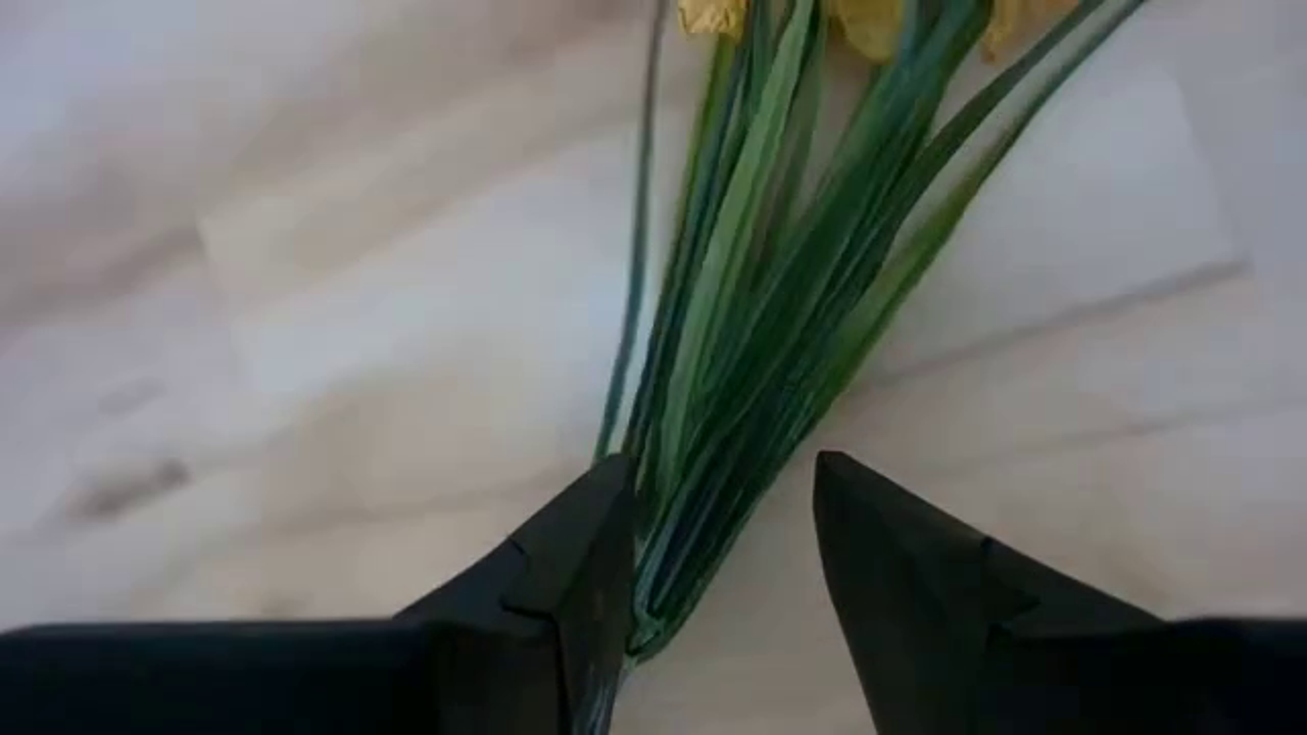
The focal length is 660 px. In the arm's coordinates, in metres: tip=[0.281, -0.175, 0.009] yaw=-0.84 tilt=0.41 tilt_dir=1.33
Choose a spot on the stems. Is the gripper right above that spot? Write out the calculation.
Stems: pixel (715, 511)
Going straight down, the gripper lands at: (733, 474)
Error right in the picture ≈ -0.004 m
Error up in the picture ≈ -0.007 m
Picture right, in the arm's axes = (cos(yaw), sin(yaw)) = (cos(-0.84), sin(-0.84)) = (0.667, -0.745)
Picture up, in the arm's axes = (-sin(yaw), cos(yaw)) = (0.745, 0.667)
Move = error right * picture right + error up * picture up = -0.004 * (0.667, -0.745) + (-0.007) * (0.745, 0.667) = (-0.008, -0.002) m
Target = tip + move = (0.281, -0.175) + (-0.008, -0.002) = (0.273, -0.177) m
Length of the move = sqrt((-0.008)^2 + (-0.002)^2) = 0.008 m
Lined up (within 0.02 m)? 0.008 < 0.02, so yes
